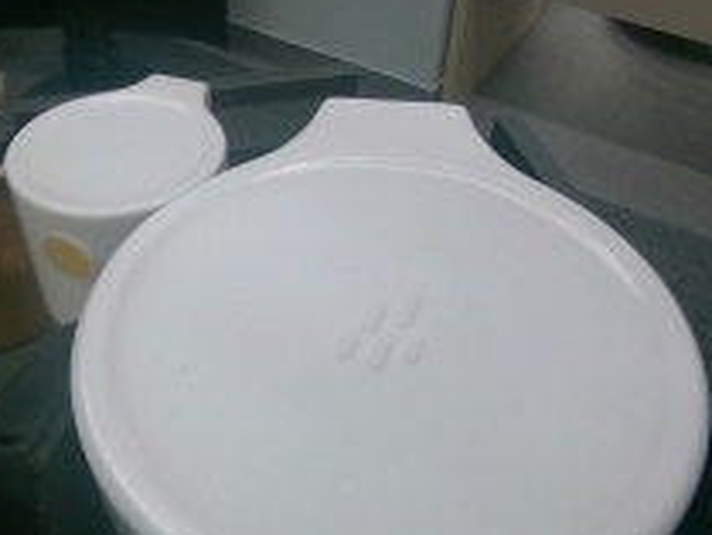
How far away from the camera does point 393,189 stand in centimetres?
9.6

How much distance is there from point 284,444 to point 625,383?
1.38 inches

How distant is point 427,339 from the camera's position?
3.14 inches

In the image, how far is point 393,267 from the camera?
3.41 inches

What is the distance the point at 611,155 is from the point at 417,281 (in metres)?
1.781

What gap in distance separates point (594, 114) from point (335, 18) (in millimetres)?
662

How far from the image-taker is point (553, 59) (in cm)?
202.8

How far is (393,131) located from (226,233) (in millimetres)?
38

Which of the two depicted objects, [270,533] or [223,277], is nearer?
[270,533]

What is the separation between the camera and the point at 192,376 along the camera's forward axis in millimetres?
74

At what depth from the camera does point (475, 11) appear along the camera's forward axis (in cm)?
169.0

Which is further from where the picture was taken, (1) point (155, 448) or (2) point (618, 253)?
(2) point (618, 253)

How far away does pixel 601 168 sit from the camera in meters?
1.713

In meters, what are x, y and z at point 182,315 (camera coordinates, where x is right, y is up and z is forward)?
(-0.019, -0.005, 0.080)

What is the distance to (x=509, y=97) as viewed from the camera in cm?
190.0

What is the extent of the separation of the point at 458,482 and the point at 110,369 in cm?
3.6

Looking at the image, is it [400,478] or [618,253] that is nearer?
[400,478]

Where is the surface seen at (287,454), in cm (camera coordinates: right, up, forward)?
(-0.6, -1.8, 6.9)

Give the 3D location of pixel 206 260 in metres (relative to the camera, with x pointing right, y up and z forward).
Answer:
(-0.018, 0.001, 0.085)

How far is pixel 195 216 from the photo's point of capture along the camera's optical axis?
0.090 m

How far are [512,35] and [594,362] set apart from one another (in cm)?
204.6
